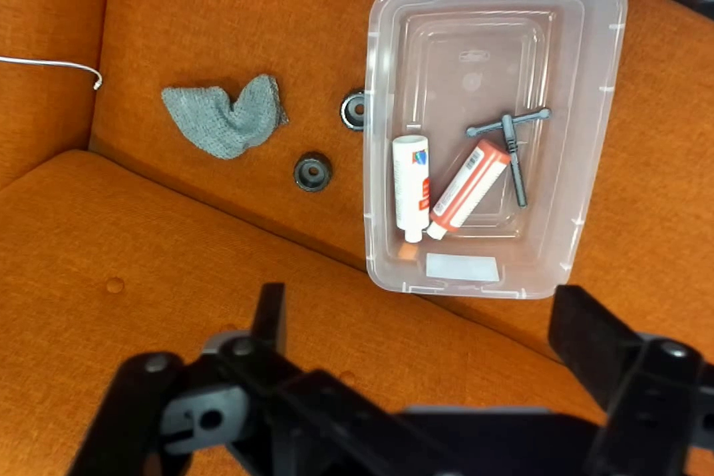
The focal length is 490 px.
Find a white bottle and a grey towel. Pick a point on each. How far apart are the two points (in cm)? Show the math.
White bottle: at (411, 184), depth ≈ 73.9 cm
Grey towel: at (224, 119), depth ≈ 72.1 cm
Difference in the image plane ≈ 29.4 cm
Depth difference = 73.9 - 72.1 = 1.8 cm
Distance = √(difference in the image plane² + depth difference²) = √(29.4² + 1.8²) = 29.5 cm
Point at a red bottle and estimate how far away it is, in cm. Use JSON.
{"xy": [470, 190], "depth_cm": 72.5}
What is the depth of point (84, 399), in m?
0.60
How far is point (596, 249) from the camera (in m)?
0.78
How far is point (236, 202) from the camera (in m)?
0.86
